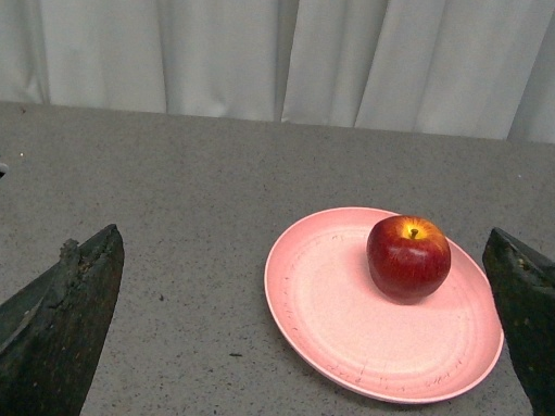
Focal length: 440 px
- To line the gripper up with the apple along the image's horizontal axis, should it move left or right?
- right
- Compared to the apple, is the plate seen at 428,351 down or up on screen?
- down
- Is the gripper located right or left of the plate seen at 428,351 in the camera view?
- left
